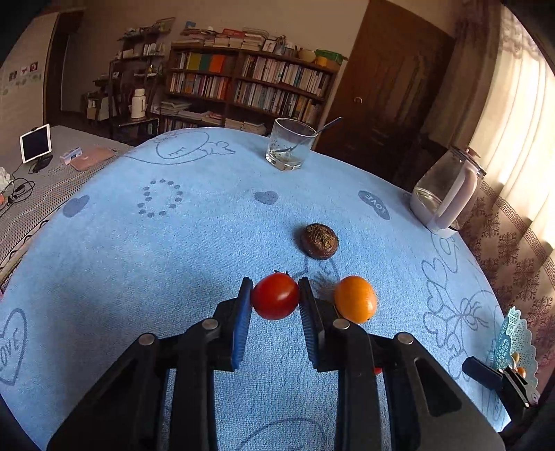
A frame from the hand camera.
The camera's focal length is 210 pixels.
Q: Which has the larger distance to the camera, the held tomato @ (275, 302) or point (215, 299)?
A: That would be point (215, 299).
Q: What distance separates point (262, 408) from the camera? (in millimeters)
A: 102 mm.
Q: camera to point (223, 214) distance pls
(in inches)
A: Looks like 8.7 in.
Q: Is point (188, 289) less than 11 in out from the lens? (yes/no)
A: Yes
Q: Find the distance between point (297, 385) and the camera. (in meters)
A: Maybe 0.119 m.
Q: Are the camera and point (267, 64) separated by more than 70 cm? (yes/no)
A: Yes
